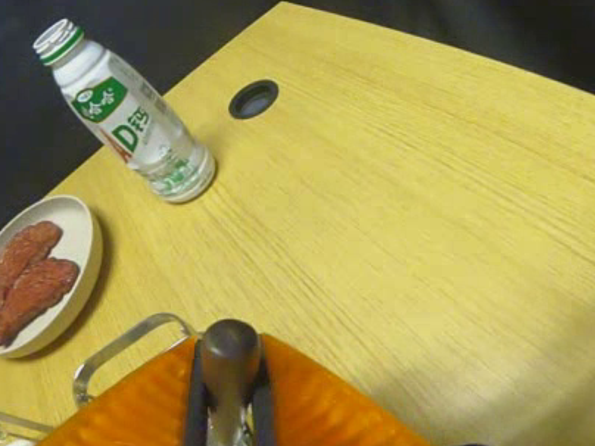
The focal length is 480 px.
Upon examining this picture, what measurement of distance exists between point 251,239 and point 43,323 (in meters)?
0.217

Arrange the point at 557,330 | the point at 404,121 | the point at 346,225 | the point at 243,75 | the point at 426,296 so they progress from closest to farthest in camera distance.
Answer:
the point at 557,330
the point at 426,296
the point at 346,225
the point at 404,121
the point at 243,75

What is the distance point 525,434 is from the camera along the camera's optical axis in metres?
0.183

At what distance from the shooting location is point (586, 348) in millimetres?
194

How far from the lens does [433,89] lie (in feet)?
1.193

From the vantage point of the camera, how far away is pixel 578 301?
0.693ft

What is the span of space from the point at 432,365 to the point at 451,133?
185mm

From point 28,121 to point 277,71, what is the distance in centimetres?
31.2

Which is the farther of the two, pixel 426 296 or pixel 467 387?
pixel 426 296

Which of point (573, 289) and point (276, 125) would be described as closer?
point (573, 289)

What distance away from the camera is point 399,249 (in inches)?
11.33

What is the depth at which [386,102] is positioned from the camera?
1.251 ft

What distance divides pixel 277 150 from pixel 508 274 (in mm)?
235

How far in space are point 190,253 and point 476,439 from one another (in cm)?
26.1

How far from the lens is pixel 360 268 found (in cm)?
29.4

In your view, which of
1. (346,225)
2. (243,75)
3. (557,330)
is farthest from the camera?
(243,75)

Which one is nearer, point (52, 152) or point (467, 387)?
point (467, 387)

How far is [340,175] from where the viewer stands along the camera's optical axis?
35.2 cm

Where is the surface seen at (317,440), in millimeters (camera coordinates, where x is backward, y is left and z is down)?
(-97, -6, 55)

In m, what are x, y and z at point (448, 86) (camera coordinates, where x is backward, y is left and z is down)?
(-0.357, -0.123, -0.120)

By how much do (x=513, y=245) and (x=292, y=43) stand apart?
0.384 m

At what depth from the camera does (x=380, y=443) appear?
9.5 centimetres

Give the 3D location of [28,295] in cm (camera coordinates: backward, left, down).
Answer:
(-40.3, 24.9, 8.7)
